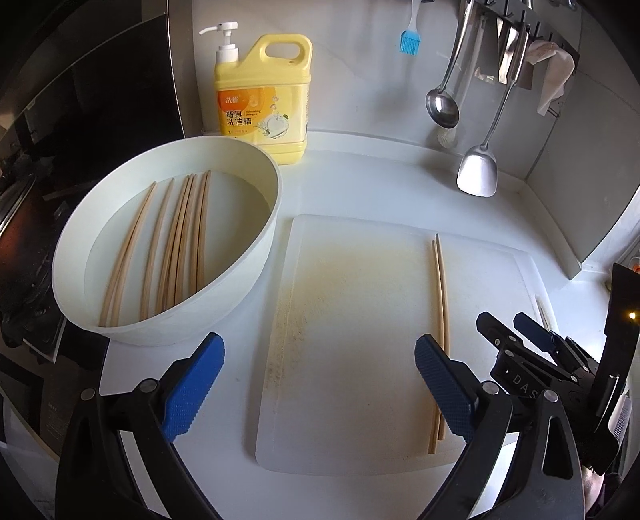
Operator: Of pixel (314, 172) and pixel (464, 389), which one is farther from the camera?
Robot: pixel (314, 172)
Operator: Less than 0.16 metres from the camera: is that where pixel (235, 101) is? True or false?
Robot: false
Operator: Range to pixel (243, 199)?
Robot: 0.288 metres
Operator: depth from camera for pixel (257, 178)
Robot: 0.290 metres
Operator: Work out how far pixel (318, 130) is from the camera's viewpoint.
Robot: 0.396 metres
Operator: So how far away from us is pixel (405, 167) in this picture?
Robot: 0.416 metres
